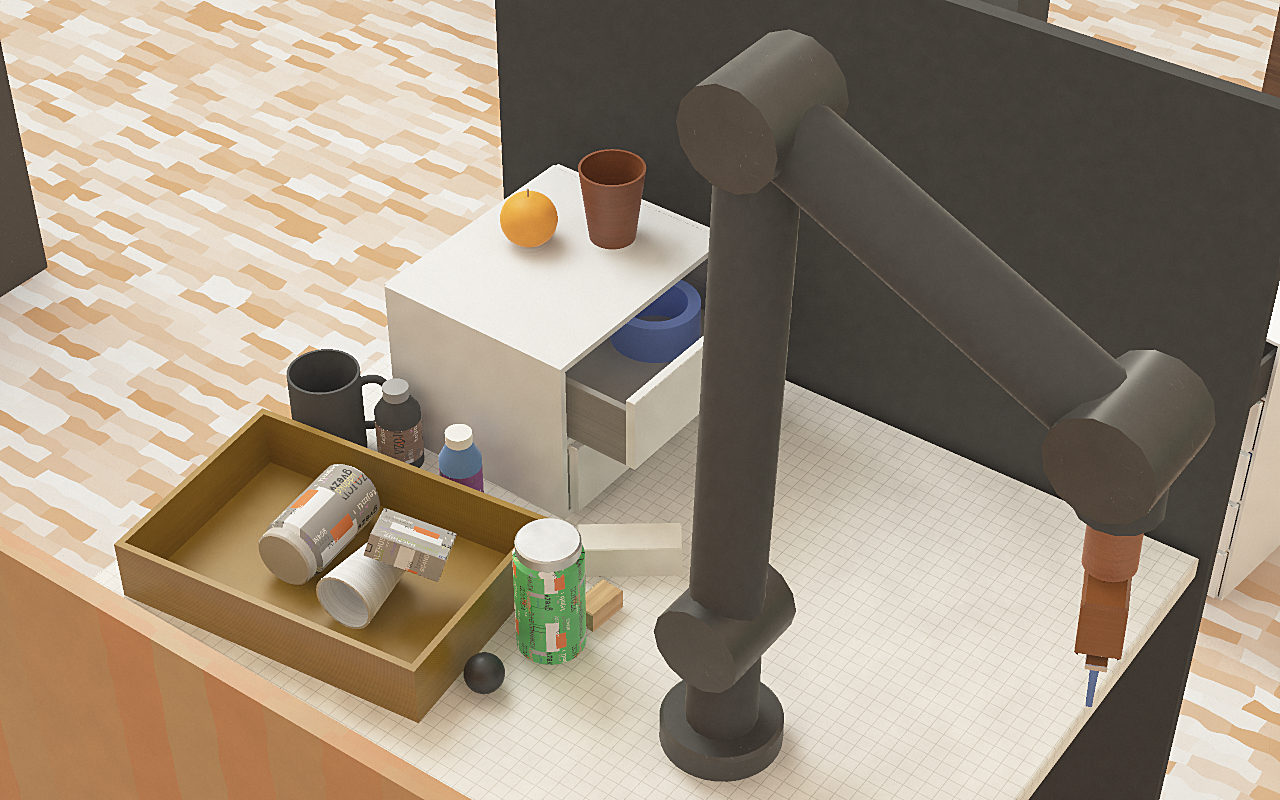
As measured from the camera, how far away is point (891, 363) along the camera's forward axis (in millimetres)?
2531

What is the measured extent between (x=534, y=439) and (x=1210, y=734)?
5.014 feet

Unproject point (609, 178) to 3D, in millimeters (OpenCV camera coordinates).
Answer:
(-35, -253, 2487)

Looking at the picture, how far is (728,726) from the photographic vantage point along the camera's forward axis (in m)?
2.130

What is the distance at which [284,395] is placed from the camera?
4085 mm

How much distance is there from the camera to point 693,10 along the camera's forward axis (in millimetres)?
2427

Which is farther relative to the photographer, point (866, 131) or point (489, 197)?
point (489, 197)

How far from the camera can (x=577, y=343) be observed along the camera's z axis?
7.688ft

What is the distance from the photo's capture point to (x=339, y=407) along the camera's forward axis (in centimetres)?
245.4

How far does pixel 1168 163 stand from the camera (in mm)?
2160

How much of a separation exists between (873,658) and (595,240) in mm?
577

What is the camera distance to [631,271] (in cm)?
244.6

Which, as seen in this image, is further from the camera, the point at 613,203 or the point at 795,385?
the point at 795,385

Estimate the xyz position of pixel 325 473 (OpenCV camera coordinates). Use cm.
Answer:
(-34.6, 8.1, 239.3)

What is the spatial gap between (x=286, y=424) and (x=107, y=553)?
1.411 m

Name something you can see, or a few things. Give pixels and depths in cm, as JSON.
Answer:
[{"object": "bottle", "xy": [399, 424], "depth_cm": 245.5}, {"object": "cup", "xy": [612, 196], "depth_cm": 242.2}]

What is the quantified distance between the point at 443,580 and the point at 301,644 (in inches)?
7.70

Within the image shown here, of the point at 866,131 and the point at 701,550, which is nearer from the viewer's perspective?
the point at 701,550
